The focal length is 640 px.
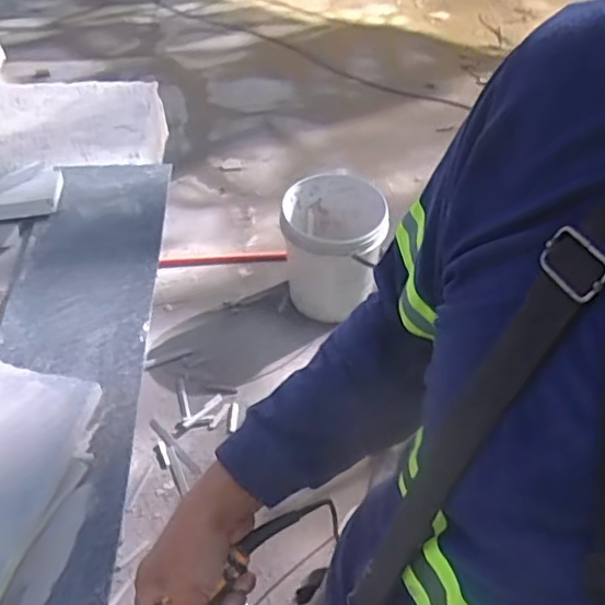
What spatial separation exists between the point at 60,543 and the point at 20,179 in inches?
25.94

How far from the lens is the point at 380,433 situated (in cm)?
50.9

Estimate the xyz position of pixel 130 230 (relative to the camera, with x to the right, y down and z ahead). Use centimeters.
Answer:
(-27.4, -11.3, 105.4)

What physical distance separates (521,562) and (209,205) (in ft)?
7.018

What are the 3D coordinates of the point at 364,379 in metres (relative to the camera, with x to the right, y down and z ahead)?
(0.049, 0.060, 0.495)

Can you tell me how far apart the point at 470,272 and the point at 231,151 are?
2.361 meters

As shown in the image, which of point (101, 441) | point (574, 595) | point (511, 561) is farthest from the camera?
point (101, 441)

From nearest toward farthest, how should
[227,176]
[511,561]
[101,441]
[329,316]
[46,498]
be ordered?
[511,561]
[46,498]
[101,441]
[329,316]
[227,176]

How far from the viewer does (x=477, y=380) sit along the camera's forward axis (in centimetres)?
27.6

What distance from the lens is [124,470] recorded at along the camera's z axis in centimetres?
76.3

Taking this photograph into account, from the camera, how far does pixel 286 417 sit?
498 mm

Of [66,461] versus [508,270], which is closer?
[508,270]

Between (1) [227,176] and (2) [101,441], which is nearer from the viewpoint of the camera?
(2) [101,441]

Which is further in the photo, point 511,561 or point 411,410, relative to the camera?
point 411,410

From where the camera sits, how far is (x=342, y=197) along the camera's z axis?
1924 mm

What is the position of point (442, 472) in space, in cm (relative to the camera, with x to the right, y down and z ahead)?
(6.8, 8.2, 30.0)

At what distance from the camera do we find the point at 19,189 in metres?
1.092

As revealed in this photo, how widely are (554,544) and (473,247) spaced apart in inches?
5.22

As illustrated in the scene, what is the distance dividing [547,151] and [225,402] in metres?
1.525

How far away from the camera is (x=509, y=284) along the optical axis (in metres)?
0.267

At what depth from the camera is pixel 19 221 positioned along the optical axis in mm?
1062

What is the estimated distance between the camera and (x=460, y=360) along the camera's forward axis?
28.9cm

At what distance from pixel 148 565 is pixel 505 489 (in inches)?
13.92
